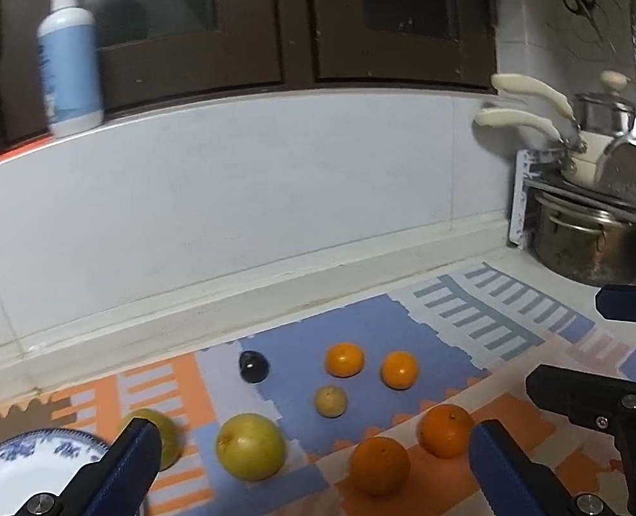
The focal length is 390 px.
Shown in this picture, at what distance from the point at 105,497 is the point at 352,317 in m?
0.38

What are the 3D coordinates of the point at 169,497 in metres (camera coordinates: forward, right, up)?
(0.229, -0.108, -0.168)

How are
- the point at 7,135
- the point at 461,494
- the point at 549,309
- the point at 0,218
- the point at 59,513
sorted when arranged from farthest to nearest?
the point at 549,309
the point at 7,135
the point at 0,218
the point at 461,494
the point at 59,513

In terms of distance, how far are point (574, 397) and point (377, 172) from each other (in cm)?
40.1

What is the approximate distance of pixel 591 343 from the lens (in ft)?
1.16

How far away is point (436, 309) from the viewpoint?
0.45m

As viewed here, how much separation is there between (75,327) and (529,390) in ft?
1.36

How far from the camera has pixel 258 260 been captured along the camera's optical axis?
1.446 ft

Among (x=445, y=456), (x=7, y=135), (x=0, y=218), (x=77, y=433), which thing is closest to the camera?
(x=445, y=456)

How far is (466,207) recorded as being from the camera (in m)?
0.57

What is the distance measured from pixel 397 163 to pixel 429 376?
272 millimetres

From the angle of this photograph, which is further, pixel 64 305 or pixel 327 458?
pixel 64 305

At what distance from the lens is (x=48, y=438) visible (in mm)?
262

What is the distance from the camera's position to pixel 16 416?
0.29 metres

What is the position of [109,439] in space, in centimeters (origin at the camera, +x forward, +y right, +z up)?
(28.1, -18.4, -15.2)

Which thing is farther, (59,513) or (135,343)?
(135,343)

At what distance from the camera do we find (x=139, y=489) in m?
0.08

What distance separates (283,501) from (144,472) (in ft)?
0.58

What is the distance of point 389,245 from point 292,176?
0.544ft

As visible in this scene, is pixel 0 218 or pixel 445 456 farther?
pixel 0 218

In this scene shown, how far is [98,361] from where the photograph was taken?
0.37 metres

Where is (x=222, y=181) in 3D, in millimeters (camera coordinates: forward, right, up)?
(393, -97, 80)

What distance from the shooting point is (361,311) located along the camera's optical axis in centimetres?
44.6
